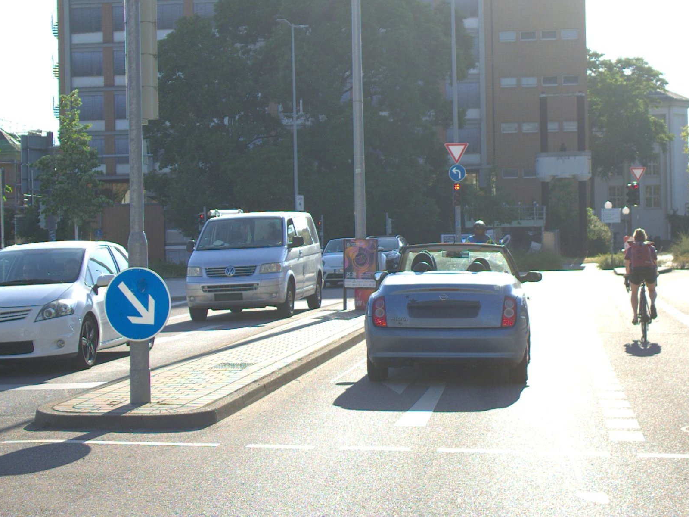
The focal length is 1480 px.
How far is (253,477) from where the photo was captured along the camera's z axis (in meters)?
9.36

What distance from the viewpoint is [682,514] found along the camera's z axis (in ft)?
26.8

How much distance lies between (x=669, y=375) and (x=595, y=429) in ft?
15.1

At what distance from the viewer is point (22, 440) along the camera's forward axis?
11006 millimetres

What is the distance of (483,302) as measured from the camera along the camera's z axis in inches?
561

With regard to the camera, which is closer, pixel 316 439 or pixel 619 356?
pixel 316 439

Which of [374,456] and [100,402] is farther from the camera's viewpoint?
[100,402]

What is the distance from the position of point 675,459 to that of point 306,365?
6345mm

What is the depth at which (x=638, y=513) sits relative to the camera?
822 centimetres

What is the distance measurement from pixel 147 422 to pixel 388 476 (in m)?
2.78

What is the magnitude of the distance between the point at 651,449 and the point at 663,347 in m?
9.62

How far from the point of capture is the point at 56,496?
8607 mm

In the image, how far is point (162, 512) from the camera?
8.19m

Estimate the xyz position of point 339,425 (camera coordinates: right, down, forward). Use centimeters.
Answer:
(-3, 133, 1181)

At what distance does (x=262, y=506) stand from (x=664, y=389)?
23.3 feet

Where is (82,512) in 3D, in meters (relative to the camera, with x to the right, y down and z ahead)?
(-1.47, 1.41, 8.23)

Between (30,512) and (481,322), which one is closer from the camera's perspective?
(30,512)

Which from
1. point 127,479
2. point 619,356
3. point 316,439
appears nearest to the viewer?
point 127,479

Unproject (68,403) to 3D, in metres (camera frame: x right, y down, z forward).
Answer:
(-2.55, 1.33, 13.59)

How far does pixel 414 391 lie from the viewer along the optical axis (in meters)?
14.3

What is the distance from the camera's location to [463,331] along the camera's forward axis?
14.2 m

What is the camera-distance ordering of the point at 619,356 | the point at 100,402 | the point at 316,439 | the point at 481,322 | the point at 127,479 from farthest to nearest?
the point at 619,356, the point at 481,322, the point at 100,402, the point at 316,439, the point at 127,479

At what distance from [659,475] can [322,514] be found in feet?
8.25
